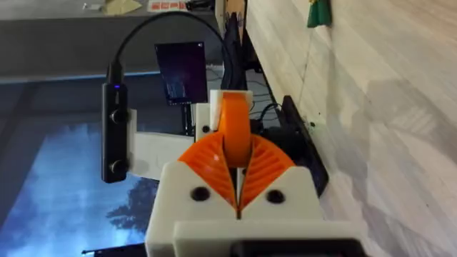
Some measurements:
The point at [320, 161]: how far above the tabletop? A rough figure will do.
0.00 m
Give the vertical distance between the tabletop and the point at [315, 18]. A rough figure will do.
0.02 m
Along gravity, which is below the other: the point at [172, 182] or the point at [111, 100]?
the point at [172, 182]
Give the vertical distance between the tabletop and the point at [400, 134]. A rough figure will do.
0.00 m
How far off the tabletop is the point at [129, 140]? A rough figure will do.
0.27 m
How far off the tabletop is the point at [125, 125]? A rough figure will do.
0.28 m
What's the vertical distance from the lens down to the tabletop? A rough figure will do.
0.19 m
